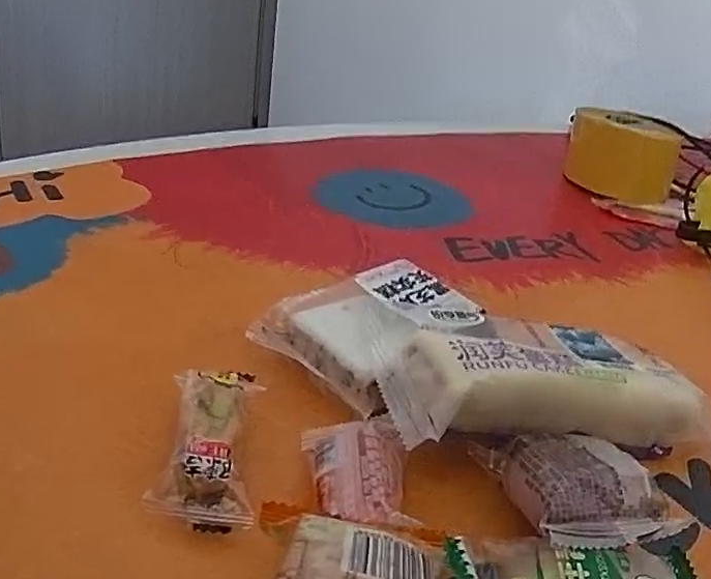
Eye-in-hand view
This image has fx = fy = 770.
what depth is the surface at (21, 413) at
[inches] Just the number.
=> 9.7
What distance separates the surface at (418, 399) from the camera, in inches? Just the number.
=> 8.8
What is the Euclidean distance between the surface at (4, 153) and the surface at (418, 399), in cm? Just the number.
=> 177.4
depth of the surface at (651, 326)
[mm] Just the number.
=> 357
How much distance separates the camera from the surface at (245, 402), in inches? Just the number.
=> 9.8
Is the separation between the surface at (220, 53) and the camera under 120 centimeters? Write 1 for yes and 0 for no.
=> 0
